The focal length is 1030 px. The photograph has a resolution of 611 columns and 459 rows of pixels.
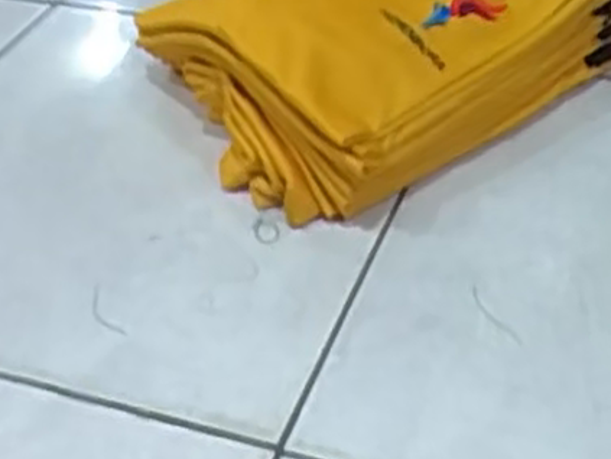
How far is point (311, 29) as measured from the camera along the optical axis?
2.509 feet

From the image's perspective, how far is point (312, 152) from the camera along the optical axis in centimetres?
69.1

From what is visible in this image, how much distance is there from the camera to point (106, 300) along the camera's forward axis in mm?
685

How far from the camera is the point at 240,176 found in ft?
2.442

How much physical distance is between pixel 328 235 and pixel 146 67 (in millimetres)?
250

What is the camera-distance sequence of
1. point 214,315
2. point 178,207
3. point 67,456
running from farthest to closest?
point 178,207 → point 214,315 → point 67,456

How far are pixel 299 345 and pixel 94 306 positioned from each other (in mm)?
141

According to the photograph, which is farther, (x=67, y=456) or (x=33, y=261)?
(x=33, y=261)

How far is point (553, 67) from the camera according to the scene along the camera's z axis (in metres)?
0.759

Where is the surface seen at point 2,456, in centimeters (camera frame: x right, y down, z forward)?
(-17.0, 12.8, 59.6)

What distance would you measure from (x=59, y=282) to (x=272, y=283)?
145 millimetres

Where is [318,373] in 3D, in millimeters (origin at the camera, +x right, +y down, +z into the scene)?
(8, 86, 620)

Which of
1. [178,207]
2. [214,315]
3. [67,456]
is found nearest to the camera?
[67,456]

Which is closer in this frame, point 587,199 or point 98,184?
point 587,199

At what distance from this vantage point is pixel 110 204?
2.487 ft

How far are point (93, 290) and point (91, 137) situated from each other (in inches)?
6.56

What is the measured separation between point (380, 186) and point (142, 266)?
0.560ft

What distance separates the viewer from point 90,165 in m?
0.789

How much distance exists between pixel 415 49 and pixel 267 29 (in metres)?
0.108

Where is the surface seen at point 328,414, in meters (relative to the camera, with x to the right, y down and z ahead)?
(0.013, 0.106, 0.598)

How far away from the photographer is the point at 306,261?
2.286 ft

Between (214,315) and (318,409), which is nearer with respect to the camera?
(318,409)

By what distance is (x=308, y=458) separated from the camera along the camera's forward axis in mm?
579
